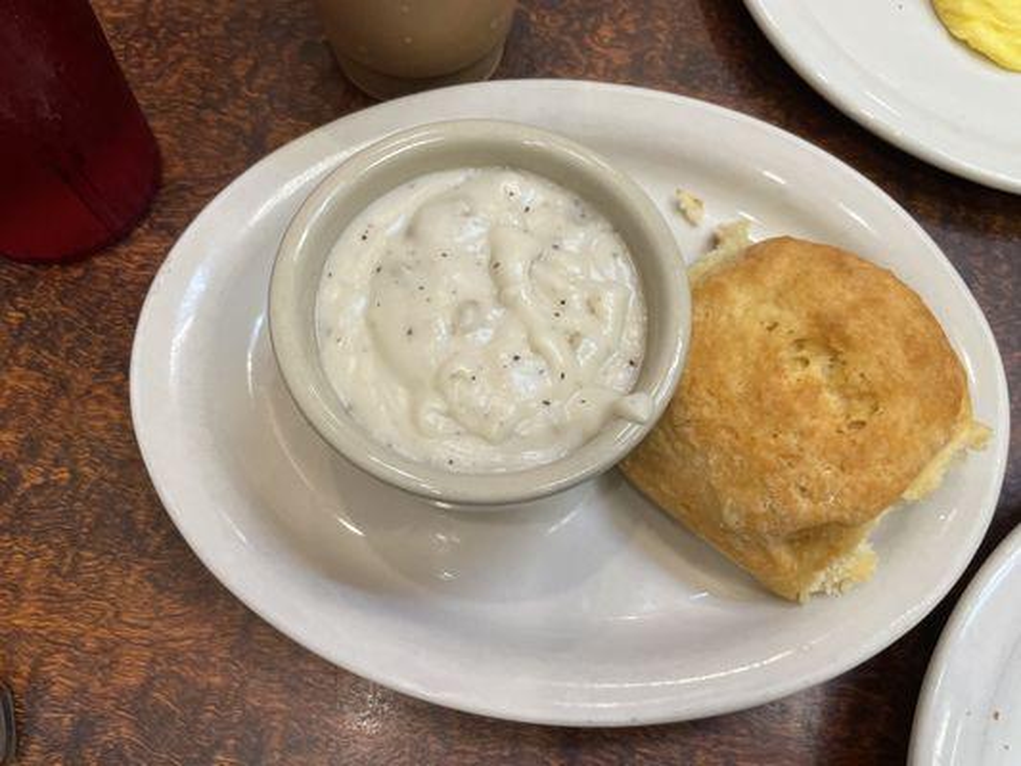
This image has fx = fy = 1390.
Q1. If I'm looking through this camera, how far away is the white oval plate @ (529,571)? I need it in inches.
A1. around 15.9 in

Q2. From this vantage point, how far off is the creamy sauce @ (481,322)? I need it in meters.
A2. around 0.364 m

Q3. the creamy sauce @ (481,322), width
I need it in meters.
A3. around 0.086 m

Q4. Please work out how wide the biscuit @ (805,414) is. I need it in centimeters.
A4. around 9.0 cm

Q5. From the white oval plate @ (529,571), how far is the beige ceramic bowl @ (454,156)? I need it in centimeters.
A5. around 12.1 cm

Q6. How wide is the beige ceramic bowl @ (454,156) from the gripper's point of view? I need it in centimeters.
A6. around 11.1 cm

